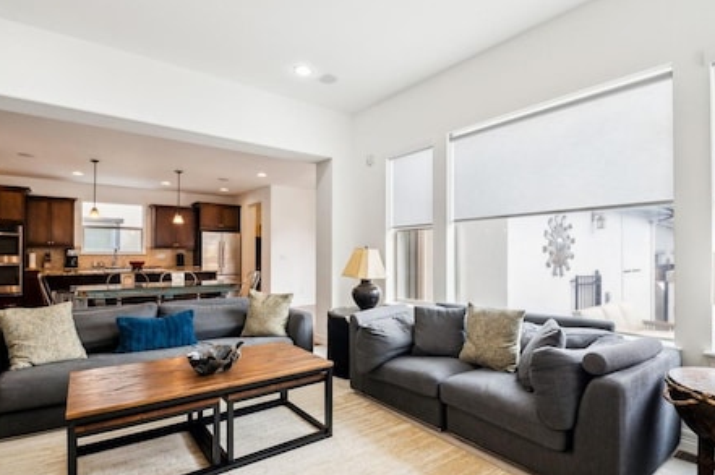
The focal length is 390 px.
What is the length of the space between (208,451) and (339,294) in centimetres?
290

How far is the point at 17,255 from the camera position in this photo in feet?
25.9

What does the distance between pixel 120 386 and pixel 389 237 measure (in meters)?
3.20

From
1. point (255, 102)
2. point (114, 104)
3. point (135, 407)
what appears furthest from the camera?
point (255, 102)

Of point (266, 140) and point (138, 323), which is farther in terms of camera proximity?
point (266, 140)

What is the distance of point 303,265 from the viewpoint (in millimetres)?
9874

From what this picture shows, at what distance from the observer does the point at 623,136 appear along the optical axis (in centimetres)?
283

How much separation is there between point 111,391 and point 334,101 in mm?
3865

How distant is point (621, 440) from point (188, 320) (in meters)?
3.46

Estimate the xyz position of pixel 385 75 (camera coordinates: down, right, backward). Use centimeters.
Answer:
(-170, 30, -421)

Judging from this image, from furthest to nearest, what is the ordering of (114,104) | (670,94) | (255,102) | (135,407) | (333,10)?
(255,102) → (114,104) → (333,10) → (670,94) → (135,407)

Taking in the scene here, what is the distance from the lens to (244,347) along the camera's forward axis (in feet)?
11.1

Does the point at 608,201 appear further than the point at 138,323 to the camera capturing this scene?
No

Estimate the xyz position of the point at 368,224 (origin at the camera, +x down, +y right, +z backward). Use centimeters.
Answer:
(-16, 16, -508)

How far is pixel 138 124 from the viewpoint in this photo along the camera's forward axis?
3876 mm

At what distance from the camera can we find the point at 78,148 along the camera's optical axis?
6.19 metres

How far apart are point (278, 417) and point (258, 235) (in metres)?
7.66

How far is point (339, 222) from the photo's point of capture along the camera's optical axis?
17.1 ft

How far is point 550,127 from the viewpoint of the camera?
3270mm

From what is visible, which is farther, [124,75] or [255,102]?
[255,102]

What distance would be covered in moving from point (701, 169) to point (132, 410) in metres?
3.58

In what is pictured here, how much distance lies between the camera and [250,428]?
2846 mm

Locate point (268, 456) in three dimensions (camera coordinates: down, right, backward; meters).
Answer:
(1.35, -0.54, -2.39)
